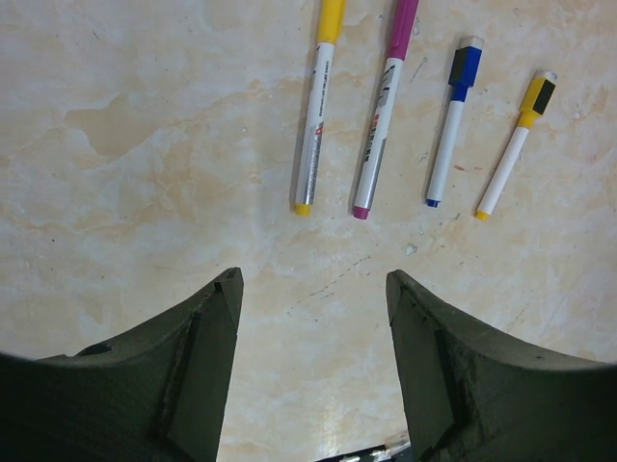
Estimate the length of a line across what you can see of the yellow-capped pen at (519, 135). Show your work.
Actual span ≈ 11.2 cm
Endpoints: (483, 219), (548, 71)
Span in the image = √((548 - 483)² + (219 - 71)²) = 162 px
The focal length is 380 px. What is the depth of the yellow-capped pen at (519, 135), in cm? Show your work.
Distance from the camera = focal length × actual span / span in the image = 380 × 11.2 / 162 = 26.3 cm
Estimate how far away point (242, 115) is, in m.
0.21
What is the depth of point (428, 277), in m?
0.28
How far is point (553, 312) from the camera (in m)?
0.33
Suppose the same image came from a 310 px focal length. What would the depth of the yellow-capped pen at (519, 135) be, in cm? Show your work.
Distance from the camera = focal length × actual span / span in the image = 310 × 11.2 / 162 = 21.4 cm
